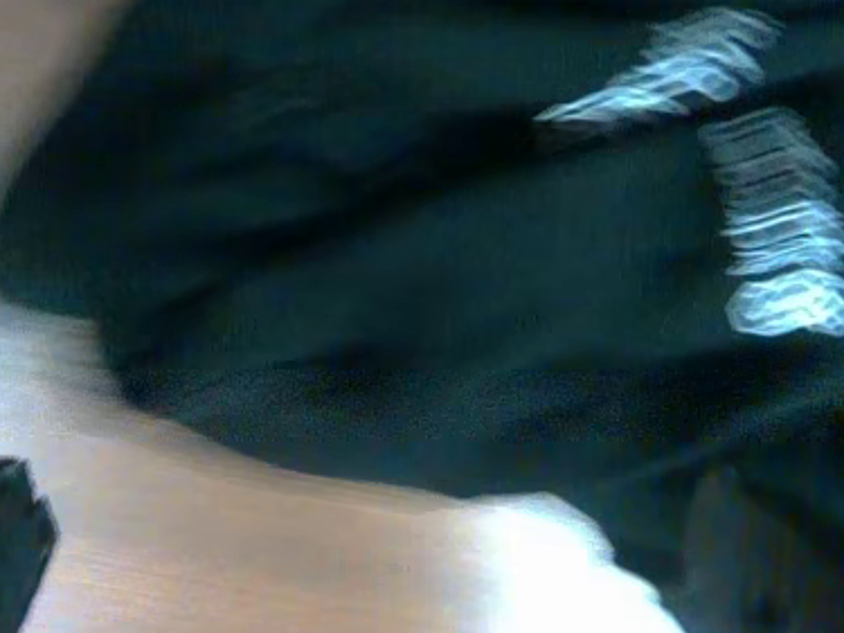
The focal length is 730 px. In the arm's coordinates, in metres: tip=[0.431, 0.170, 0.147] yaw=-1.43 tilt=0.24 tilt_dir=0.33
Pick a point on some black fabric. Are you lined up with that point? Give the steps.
Black fabric: pixel (399, 291)
Going straight down, the gripper lands at: (386, 270)
Error right in the image ≈ 0.003 m
Error up in the image ≈ -0.007 m
Image right, in the arm's axes = (cos(yaw), sin(yaw)) = (cos(-1.43), sin(-1.43)) = (0.140, -0.990)
Image up, in the arm's axes = (-sin(yaw), cos(yaw)) = (0.990, 0.140)
Move = error right × image right + error up × image up = 0.003 × (0.140, -0.990) + (-0.007) × (0.990, 0.140) = (-0.007, -0.004) m
New position = tip + move = (0.431, 0.170) + (-0.007, -0.004) = (0.424, 0.166) m
Distance to move = √((-0.007)² + (-0.004)²) = 0.008 m
Lined up (within 0.02 m)? 0.008 < 0.02, so yes
